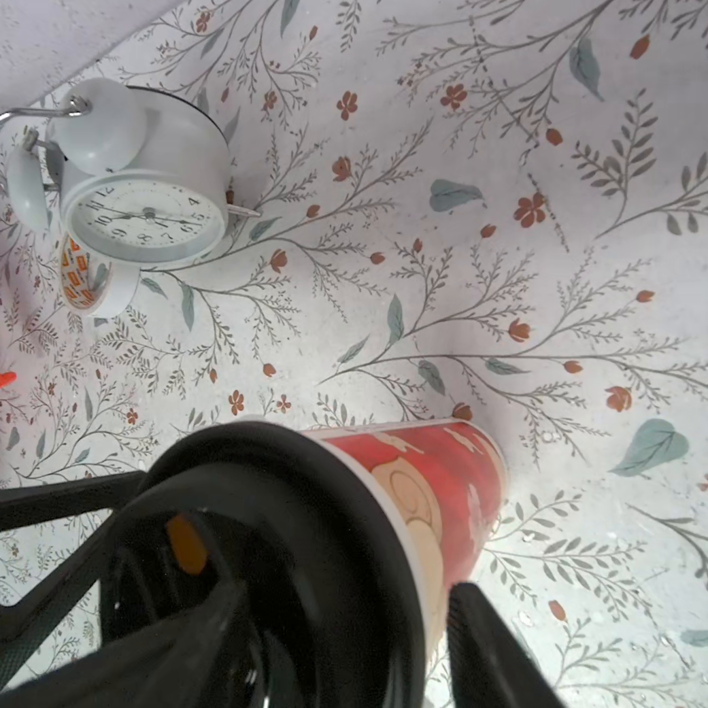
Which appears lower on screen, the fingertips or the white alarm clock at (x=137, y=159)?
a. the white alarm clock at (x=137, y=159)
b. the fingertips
b
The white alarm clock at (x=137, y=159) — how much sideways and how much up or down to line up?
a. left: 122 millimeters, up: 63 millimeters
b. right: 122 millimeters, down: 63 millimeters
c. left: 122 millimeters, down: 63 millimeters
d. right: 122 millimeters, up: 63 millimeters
a
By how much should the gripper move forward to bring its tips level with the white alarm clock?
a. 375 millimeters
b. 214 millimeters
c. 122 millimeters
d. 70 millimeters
b
